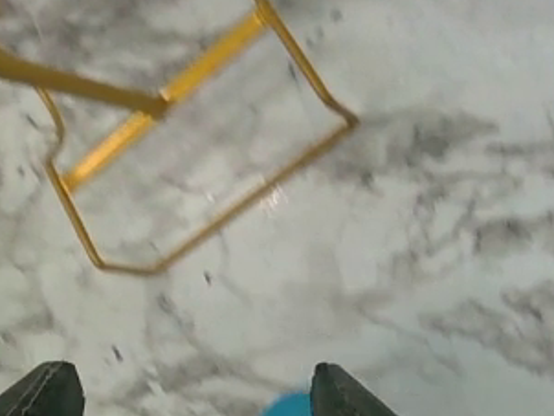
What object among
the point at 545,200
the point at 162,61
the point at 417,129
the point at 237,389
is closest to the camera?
the point at 545,200

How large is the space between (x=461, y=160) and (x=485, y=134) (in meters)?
0.016

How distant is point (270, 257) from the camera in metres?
0.395

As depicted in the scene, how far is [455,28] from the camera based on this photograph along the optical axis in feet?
1.198

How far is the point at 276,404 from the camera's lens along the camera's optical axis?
0.388 meters

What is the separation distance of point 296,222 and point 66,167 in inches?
6.23

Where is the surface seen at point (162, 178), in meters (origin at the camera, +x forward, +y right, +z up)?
(0.423, -0.068, 0.017)

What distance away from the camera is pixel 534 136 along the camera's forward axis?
1.143 feet

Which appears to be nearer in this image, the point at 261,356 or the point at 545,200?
the point at 545,200

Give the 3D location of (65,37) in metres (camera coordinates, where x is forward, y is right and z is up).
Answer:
(0.456, -0.134, 0.107)

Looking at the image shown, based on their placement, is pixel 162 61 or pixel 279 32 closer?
pixel 279 32

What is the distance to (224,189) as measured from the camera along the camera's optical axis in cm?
40.8

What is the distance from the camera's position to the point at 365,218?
1.236 ft

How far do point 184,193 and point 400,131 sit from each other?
0.418 feet

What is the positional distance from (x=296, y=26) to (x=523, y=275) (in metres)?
0.174

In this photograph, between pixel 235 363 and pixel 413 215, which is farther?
pixel 235 363

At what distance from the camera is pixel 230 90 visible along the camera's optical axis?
0.410 metres

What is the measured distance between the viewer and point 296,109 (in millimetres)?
394

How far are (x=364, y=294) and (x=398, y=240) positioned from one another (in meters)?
0.033

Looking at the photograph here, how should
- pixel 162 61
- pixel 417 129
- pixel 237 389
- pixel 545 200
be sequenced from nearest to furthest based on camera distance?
pixel 545 200
pixel 417 129
pixel 237 389
pixel 162 61

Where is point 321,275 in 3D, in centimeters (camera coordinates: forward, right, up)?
(38.4, 2.3, -3.6)

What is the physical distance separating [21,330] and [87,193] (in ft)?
0.343

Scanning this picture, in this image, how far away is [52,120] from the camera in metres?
0.456
